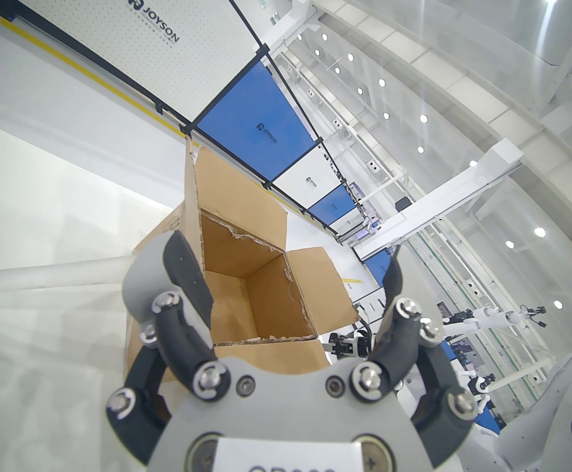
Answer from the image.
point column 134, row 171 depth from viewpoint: 1.4 m
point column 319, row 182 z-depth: 3.6 m
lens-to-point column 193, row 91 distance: 1.9 m
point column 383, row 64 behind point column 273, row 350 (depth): 5.1 m
